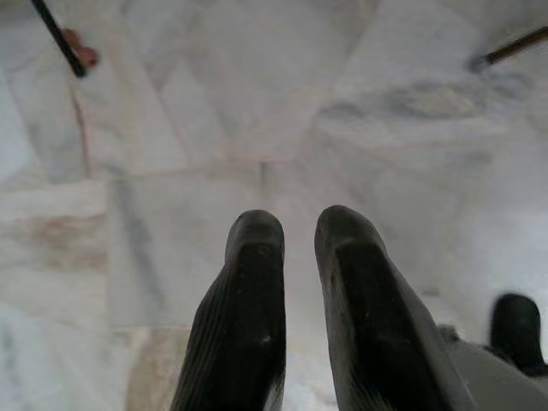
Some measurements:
Q: Any idea how far point <7, 142> is from point <189, 130>, in cm?
A: 44.6 cm
Q: Determine whether point <189, 130> is located at a distance greater than 30 cm from the camera.
A: Yes
Q: Say how much deeper point <7, 142> sits than point <474, 293>. Give it in cm.
A: 20.7 cm
Q: Could you estimate how far point <206, 115> is from the camera, in cm?
A: 67.8 cm
Q: Point <98, 392> is how far from the camera, in cm?
A: 62.9 cm
Q: Determine the distance from point <474, 293> to point <206, 115>. Give it in cm.
A: 57.2 cm
Q: Estimate depth: point <13, 294>. Give it in cm.
A: 69.9 cm
